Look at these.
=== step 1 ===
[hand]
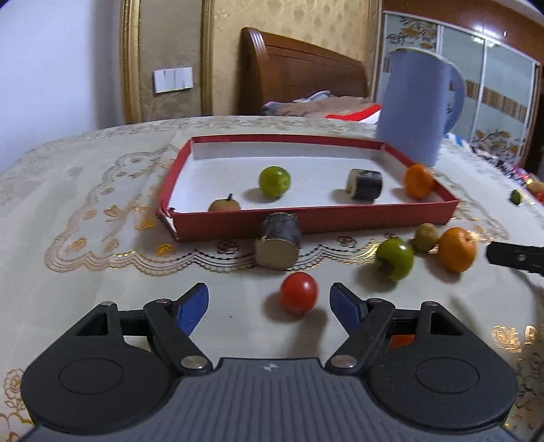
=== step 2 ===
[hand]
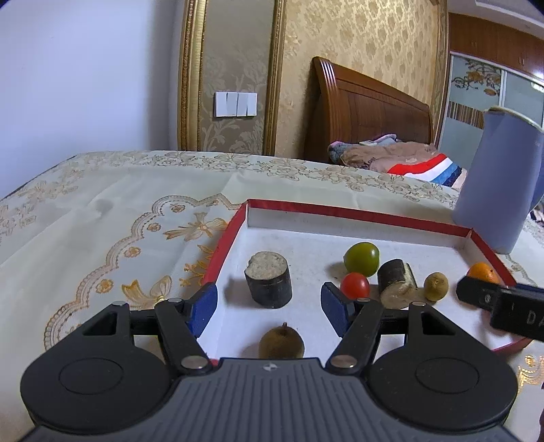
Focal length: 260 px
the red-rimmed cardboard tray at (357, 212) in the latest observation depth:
28.5 centimeters
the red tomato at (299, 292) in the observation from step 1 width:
2.5 centimeters
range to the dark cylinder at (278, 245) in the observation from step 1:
18.0 centimeters
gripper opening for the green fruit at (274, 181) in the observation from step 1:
3.4 centimeters
